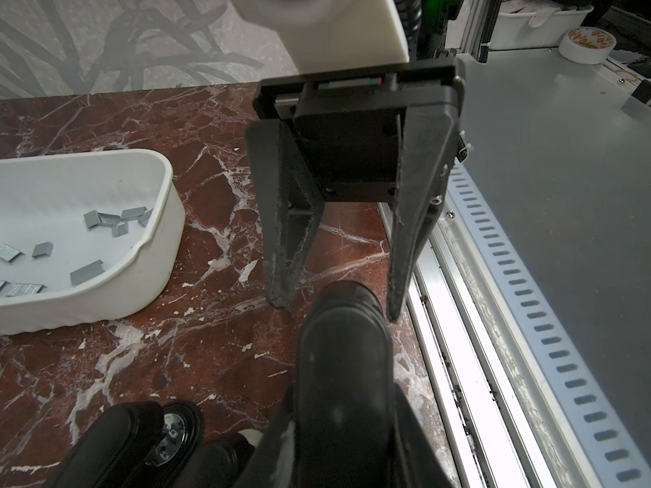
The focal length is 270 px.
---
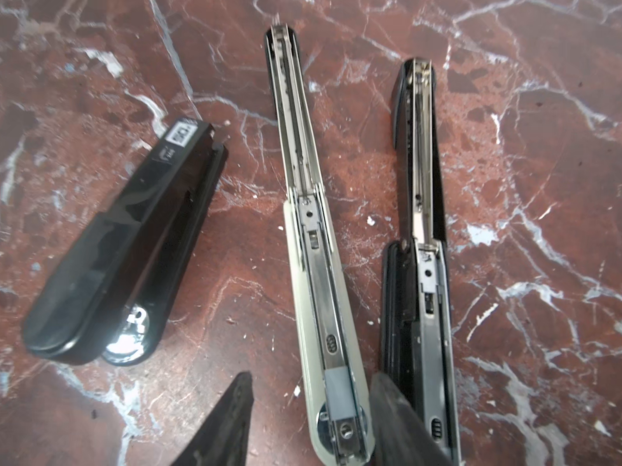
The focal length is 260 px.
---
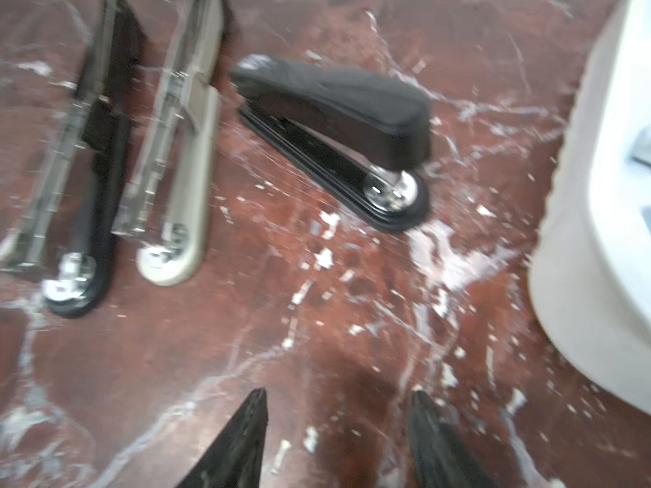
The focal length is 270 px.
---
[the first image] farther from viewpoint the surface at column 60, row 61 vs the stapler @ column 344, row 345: surface at column 60, row 61
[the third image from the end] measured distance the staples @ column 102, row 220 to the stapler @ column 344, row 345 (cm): 37.2
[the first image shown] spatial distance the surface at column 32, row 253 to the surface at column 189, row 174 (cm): 17.3
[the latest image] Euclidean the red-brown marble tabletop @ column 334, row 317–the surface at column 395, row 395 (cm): 4.4
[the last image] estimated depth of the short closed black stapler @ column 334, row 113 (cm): 12.9
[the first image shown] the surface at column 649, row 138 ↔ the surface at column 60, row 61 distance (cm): 101.8
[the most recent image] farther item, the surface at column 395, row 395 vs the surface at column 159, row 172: surface at column 159, row 172
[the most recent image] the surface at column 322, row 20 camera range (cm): 25.4
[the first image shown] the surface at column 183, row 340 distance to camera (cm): 25.2
